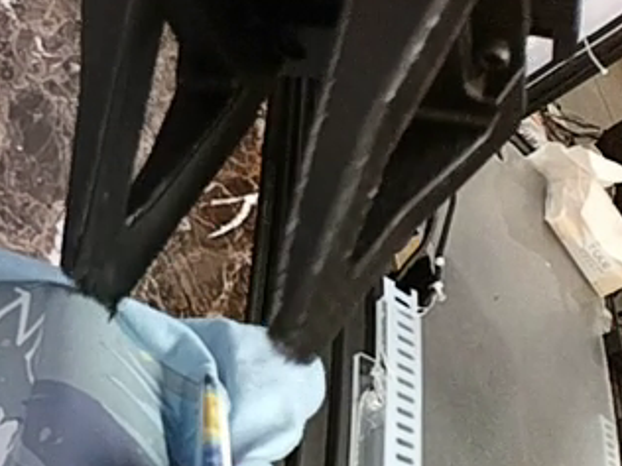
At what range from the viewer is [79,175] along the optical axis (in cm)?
10.6

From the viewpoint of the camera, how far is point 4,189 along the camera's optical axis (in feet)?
0.981

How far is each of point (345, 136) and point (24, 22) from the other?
328 mm

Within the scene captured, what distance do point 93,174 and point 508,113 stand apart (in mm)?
81

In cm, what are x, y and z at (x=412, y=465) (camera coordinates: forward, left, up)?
(42.4, -7.0, -15.0)

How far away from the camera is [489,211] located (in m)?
0.673

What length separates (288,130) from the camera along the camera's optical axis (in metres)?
0.471

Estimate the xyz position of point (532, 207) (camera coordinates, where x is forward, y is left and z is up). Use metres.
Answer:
(0.769, -0.261, 0.030)

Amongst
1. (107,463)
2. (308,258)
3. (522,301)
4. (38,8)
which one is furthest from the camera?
(522,301)

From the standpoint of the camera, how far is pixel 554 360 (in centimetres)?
64.4

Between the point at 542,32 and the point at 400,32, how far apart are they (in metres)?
0.070

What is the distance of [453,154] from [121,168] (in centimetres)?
6.1

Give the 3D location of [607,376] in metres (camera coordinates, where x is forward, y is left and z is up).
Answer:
(0.745, -0.357, -0.164)

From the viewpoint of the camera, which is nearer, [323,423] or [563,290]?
[323,423]

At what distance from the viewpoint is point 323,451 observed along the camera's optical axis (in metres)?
0.373

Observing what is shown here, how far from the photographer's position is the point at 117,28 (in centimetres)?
10.7

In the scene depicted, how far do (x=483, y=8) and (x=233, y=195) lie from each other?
306 mm

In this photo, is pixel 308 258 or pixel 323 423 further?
pixel 323 423

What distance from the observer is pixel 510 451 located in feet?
1.699

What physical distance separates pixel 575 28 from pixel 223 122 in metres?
0.082

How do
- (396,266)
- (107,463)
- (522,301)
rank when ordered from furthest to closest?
(522,301) > (396,266) > (107,463)

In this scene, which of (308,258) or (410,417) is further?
(410,417)

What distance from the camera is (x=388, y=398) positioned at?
0.433 meters
